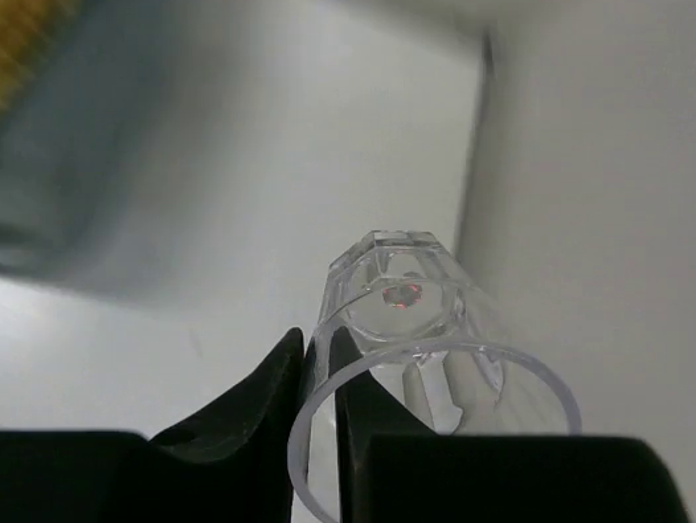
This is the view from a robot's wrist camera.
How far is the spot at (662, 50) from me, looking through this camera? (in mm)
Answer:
409 mm
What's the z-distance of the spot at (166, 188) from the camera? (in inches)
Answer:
18.6 in
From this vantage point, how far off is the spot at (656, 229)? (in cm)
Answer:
36.8 cm
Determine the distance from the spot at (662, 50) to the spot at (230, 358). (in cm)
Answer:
43.7 cm
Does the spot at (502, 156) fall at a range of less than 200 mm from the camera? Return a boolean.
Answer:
False
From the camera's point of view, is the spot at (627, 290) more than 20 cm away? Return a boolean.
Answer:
True
